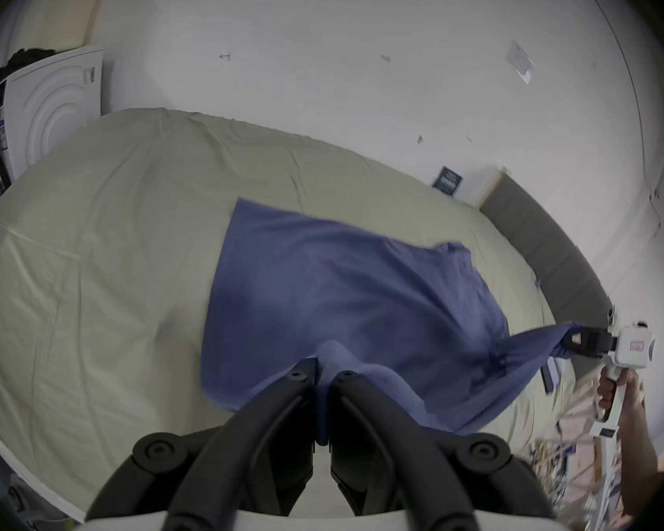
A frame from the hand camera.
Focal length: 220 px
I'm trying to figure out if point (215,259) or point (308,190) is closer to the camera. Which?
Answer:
point (215,259)
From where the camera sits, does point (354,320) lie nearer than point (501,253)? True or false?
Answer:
true
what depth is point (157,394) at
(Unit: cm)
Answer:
15.7 cm
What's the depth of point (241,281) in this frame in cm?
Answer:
28.4 cm
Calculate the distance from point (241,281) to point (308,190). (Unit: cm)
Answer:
30.4 cm
